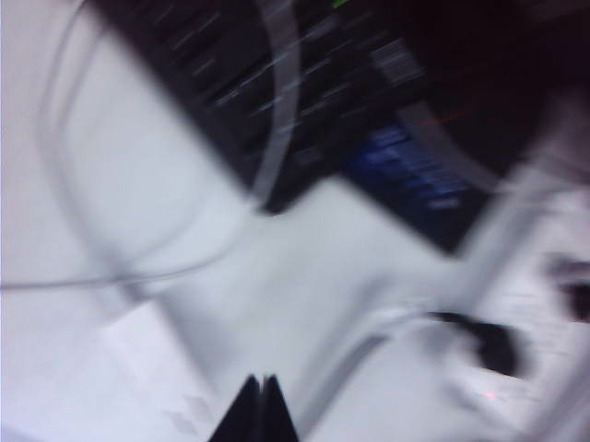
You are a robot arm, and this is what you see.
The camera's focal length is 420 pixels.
Query: Which is further into the scene, pixel column 229, row 350 or pixel column 397, row 268?
Result: pixel column 397, row 268
Query: Straight-line distance, pixel column 397, row 268 to pixel column 150, row 55? (in millimetres)
Result: 225mm
Query: i need the depth for pixel column 248, row 133
(in millimetres)
Result: 258mm
Query: What depth does the camera see pixel column 521, row 324 at? (in millimetres)
Result: 316mm
